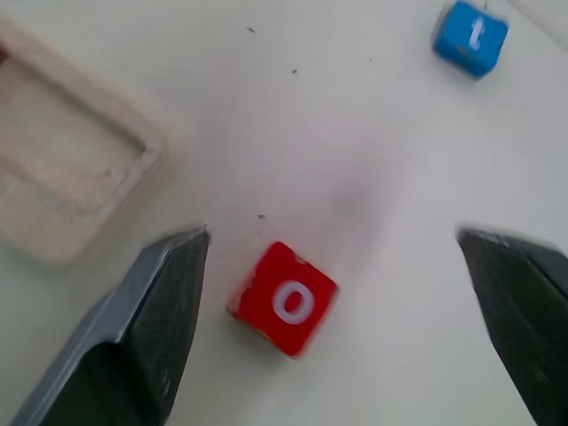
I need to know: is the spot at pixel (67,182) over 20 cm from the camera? No.
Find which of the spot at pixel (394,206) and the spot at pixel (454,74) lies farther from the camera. The spot at pixel (454,74).
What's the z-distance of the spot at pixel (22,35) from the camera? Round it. About 12 cm.
